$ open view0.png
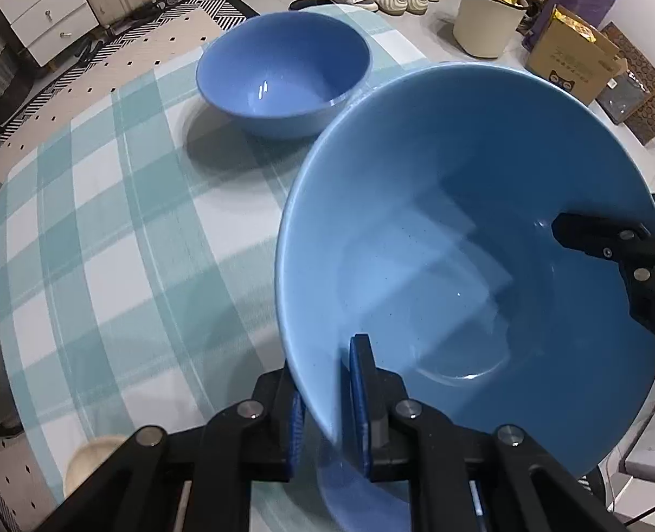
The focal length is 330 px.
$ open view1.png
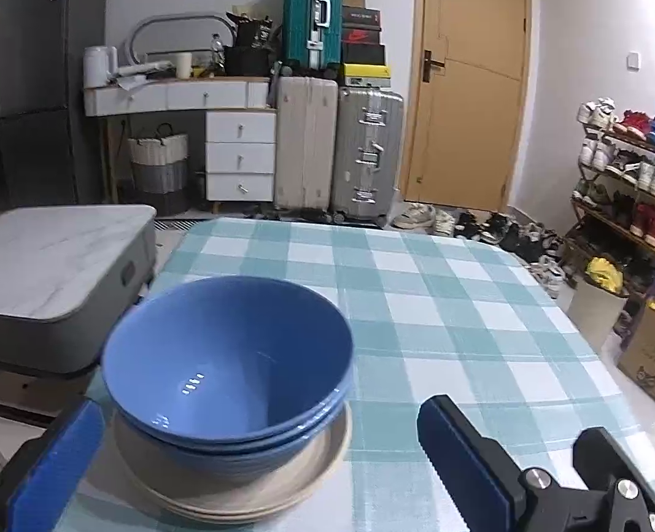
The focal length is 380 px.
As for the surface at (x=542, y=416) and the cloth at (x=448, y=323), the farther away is the cloth at (x=448, y=323).
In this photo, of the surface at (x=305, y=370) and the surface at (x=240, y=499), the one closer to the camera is the surface at (x=240, y=499).
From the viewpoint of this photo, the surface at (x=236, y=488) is 26.0 centimeters away.
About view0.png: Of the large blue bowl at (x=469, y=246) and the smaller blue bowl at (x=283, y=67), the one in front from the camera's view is the large blue bowl.
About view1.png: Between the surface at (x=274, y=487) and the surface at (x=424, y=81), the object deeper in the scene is the surface at (x=424, y=81).
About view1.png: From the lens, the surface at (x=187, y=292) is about 32.4 centimeters away.
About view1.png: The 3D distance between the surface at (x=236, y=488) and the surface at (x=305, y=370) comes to 11.7 centimeters.
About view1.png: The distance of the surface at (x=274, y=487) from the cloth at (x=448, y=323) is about 36.3 centimeters.
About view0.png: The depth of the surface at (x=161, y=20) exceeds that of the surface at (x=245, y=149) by 70.6 centimeters.
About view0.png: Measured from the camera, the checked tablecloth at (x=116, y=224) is 31.4 centimeters away.
